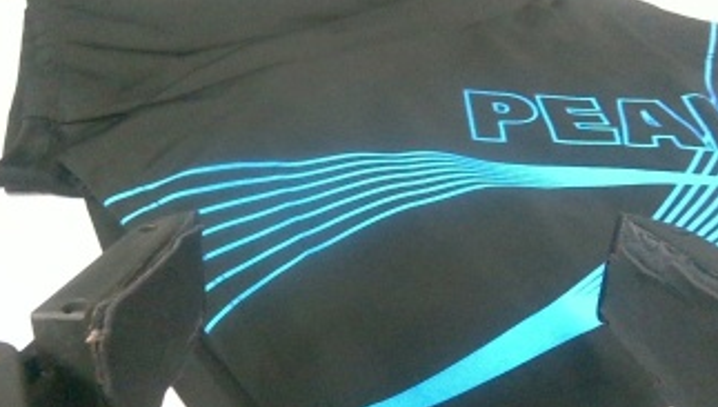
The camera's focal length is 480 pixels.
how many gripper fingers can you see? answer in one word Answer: two
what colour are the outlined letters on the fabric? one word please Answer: blue
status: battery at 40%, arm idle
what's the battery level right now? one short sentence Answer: the battery is at 40%.
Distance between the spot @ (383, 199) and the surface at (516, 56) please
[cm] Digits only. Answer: 12.9
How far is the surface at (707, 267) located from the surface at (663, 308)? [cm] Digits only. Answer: 1.0
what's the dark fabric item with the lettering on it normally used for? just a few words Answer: wearing as clothing
